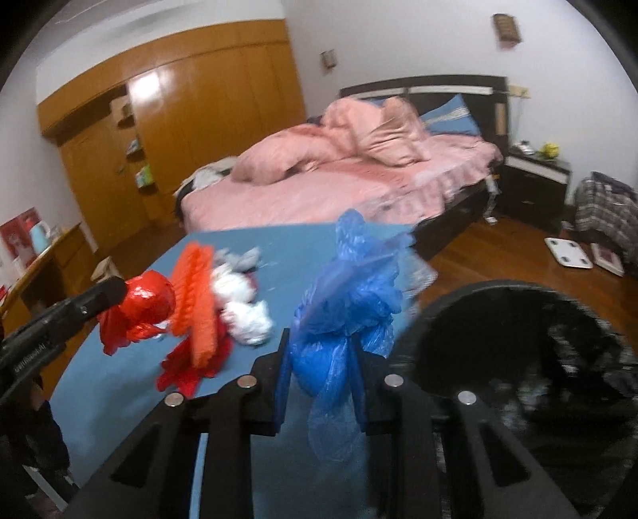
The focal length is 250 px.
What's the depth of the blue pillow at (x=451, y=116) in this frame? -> The blue pillow at (x=451, y=116) sits 137cm from the camera.
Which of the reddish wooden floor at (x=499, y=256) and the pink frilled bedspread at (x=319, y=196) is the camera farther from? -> Between the pink frilled bedspread at (x=319, y=196) and the reddish wooden floor at (x=499, y=256), the one that lies farther from the camera is the reddish wooden floor.
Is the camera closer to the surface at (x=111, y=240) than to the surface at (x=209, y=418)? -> No
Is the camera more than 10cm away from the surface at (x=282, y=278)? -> Yes
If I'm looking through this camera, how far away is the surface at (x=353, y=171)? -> The picture puts the surface at (x=353, y=171) at a depth of 98cm.
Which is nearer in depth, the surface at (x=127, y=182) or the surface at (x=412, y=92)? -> Depth-wise, of the surface at (x=127, y=182) and the surface at (x=412, y=92), the nearer is the surface at (x=412, y=92).
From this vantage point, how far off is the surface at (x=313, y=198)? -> The distance from the camera to the surface at (x=313, y=198) is 79cm.
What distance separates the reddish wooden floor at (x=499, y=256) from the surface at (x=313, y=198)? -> The distance separating the reddish wooden floor at (x=499, y=256) and the surface at (x=313, y=198) is roughly 102cm.
